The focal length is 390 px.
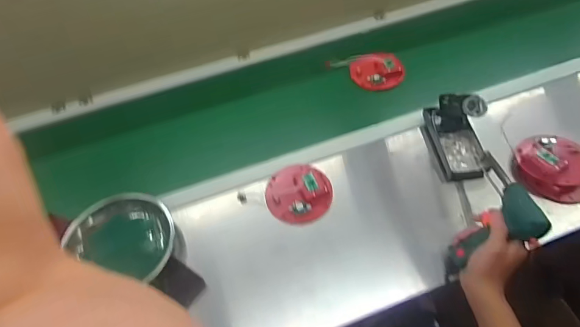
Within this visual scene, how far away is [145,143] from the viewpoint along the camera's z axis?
89.9cm

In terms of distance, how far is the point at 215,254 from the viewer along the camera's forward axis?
2.168ft

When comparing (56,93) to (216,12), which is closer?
(56,93)

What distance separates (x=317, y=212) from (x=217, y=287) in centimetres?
21.1

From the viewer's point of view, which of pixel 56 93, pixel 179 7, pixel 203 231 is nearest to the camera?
pixel 203 231

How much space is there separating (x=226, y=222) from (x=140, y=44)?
2.290 ft

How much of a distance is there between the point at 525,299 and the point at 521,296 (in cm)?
1.4

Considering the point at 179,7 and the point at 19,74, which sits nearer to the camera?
the point at 19,74

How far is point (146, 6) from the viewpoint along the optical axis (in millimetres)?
1093

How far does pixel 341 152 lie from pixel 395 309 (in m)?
0.31

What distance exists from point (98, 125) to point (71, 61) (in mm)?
314

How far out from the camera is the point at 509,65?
1.61m

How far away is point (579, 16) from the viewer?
133.3cm

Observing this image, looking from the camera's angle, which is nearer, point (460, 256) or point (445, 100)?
point (460, 256)

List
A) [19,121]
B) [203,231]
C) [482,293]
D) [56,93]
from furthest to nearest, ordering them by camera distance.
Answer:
[56,93], [19,121], [203,231], [482,293]

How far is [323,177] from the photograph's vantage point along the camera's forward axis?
0.73 meters

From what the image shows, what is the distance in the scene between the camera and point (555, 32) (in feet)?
4.69

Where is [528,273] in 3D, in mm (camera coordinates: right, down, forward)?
(679, 313, 1104)

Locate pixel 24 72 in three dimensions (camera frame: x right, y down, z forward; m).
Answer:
(-0.629, -0.214, 0.919)

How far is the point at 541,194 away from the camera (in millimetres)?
703

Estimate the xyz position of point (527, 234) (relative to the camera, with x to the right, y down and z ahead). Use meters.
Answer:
(0.345, 0.103, 0.563)

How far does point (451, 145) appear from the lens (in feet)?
2.43

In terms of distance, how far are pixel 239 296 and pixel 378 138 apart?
1.333ft
